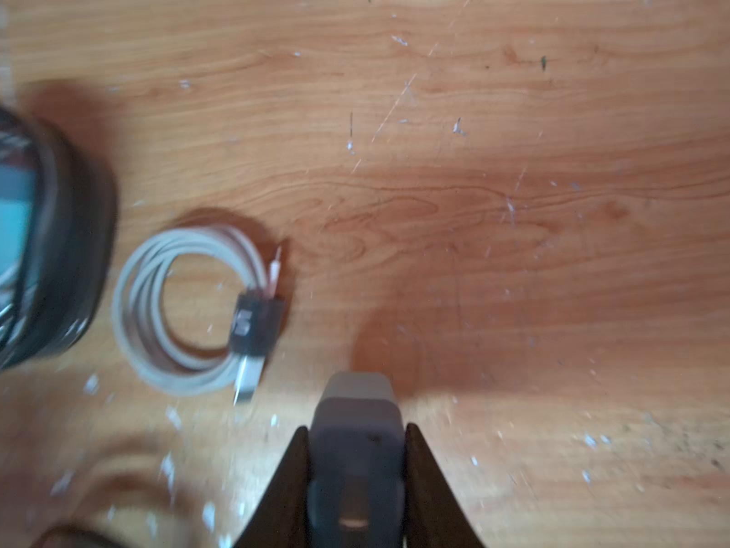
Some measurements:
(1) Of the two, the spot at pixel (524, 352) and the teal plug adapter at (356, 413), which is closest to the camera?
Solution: The teal plug adapter at (356, 413).
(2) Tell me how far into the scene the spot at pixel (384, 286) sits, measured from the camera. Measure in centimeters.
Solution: 14.5cm.
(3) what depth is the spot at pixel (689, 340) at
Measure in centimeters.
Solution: 14.0cm.
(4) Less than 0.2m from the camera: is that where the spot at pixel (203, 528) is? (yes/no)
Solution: Yes.
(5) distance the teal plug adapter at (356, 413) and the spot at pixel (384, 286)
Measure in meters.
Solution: 0.069m.
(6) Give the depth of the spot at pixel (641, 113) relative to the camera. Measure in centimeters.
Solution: 14.4cm.
